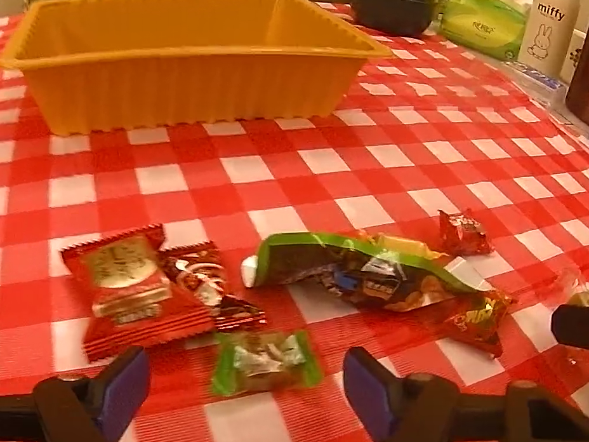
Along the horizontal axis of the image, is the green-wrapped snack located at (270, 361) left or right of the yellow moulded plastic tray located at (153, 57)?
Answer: Right.
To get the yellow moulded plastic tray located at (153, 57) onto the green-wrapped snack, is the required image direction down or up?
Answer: Down.
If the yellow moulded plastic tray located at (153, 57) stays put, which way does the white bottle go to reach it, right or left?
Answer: Left.
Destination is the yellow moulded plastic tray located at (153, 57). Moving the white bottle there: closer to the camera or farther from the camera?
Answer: Closer.
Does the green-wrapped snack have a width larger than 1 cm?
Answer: Yes.
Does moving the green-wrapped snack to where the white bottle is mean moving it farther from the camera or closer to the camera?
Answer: Farther.
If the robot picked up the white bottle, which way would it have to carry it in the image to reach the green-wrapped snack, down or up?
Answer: Down.
